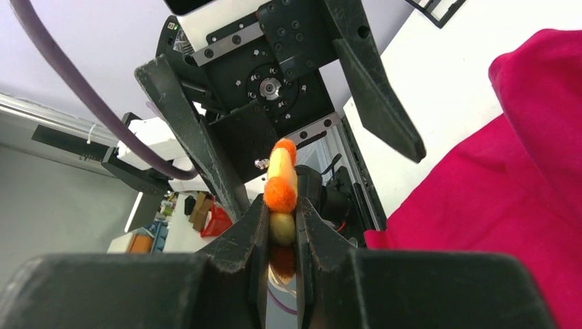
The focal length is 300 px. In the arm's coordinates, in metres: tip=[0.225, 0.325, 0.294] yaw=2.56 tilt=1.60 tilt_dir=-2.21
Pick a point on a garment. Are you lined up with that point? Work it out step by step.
Garment: pixel (521, 206)
Spot straight below the gripper: (577, 297)
Error right in the picture ≈ 0.004 m
Error up in the picture ≈ 0.091 m
Picture right, in the arm's axes = (cos(yaw), sin(yaw)) = (cos(2.56), sin(2.56)) = (-0.836, 0.549)
Picture up, in the arm's axes = (-sin(yaw), cos(yaw)) = (-0.549, -0.836)
Move = error right × picture right + error up × picture up = 0.004 × (-0.836, 0.549) + 0.091 × (-0.549, -0.836) = (-0.053, -0.074) m
Goal = tip + move = (0.225, 0.325) + (-0.053, -0.074) = (0.172, 0.251) m
Distance to move = √((-0.053)² + (-0.074)²) = 0.091 m
Lined up (within 0.02 m)? 0.091 ≥ 0.02, so no
